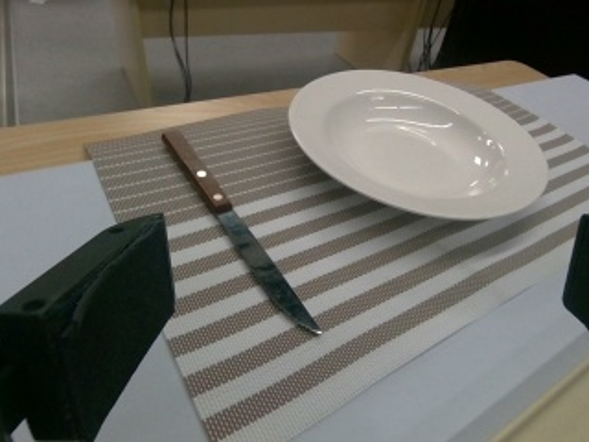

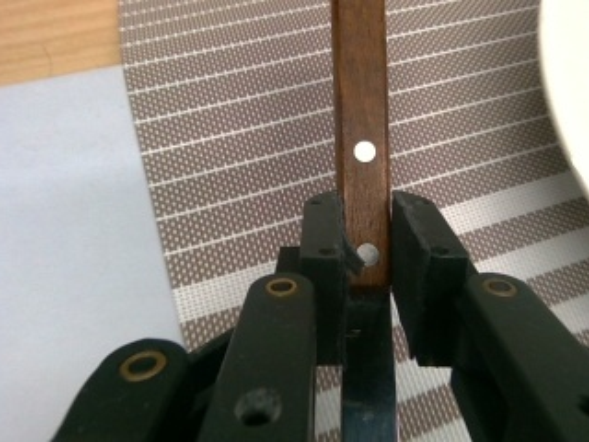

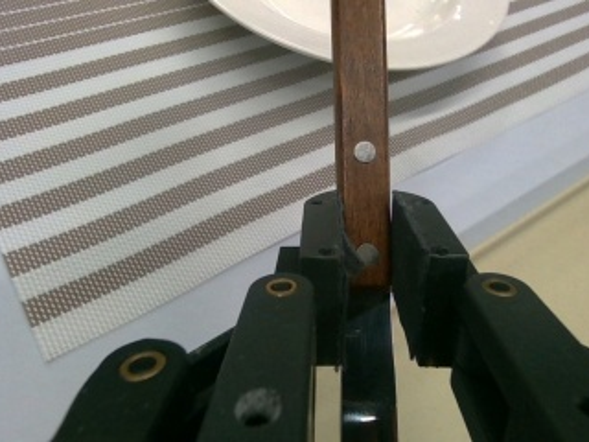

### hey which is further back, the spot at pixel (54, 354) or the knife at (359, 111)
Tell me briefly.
The spot at pixel (54, 354), it's more distant.

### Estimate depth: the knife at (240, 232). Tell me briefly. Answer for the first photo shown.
Close to 0.264 m.

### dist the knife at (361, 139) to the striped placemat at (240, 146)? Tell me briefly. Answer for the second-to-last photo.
Roughly 0.065 m.

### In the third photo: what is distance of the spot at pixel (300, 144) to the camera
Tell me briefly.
About 0.215 m.

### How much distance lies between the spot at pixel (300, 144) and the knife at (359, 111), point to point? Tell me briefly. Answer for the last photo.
They're about 0.119 m apart.

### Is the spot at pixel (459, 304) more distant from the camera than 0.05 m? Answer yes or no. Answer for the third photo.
yes

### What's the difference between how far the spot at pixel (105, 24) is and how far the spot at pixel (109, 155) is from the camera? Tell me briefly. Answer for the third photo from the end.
1.938 m more distance.

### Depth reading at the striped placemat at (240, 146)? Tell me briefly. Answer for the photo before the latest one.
Approximately 0.151 m.

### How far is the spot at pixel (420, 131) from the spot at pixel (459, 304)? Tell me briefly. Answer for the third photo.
The distance is about 0.177 m.

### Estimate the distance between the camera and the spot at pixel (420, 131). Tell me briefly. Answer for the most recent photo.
The depth is 0.231 m.

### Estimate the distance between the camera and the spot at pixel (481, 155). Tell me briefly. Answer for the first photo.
It's 0.338 m away.

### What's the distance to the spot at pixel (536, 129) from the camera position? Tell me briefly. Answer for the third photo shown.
Roughly 0.246 m.

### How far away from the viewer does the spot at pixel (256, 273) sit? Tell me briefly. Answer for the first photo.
0.241 m or so.

